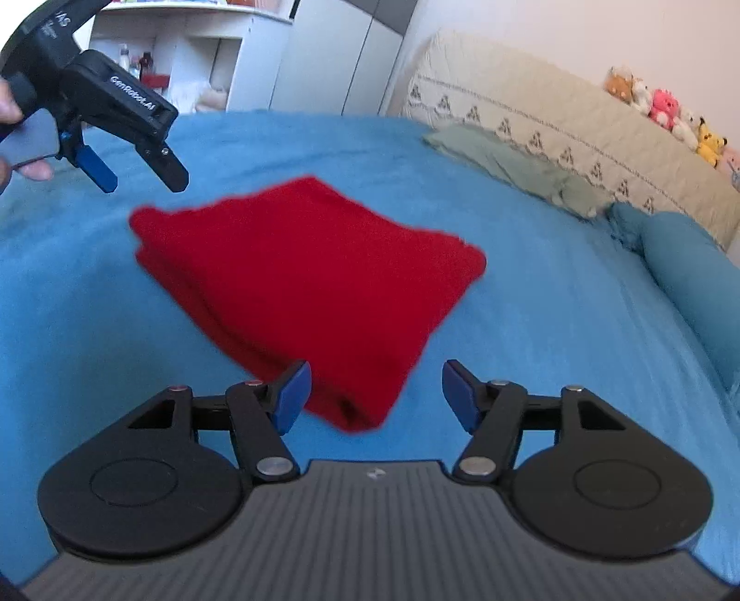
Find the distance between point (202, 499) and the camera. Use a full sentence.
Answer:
In camera coordinates, point (202, 499) has a depth of 4.6cm.
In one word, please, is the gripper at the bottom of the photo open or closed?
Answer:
Open
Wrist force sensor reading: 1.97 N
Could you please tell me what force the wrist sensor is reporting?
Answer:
1.97 N
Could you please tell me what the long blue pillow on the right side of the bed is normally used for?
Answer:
It is normally used to support the head or body while resting.
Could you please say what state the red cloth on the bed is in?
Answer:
Loosely folded
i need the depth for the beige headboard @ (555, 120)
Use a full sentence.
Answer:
The beige headboard @ (555, 120) has a depth from the camera of 122.3cm.
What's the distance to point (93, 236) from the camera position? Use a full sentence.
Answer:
Seen from the camera, point (93, 236) lies at a depth of 22.6cm.
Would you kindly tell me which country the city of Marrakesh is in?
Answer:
Morocco
